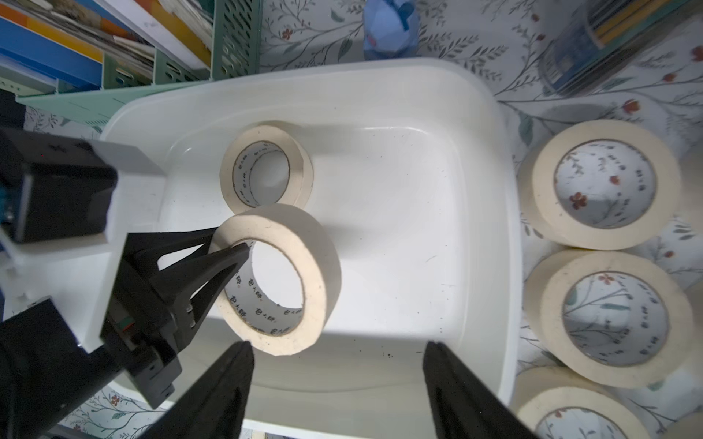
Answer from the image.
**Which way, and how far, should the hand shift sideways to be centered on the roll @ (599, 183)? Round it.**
28 cm to the right

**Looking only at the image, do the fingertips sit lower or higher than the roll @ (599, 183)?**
lower

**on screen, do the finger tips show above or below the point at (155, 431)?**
above

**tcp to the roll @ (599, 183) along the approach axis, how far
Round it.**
19 cm

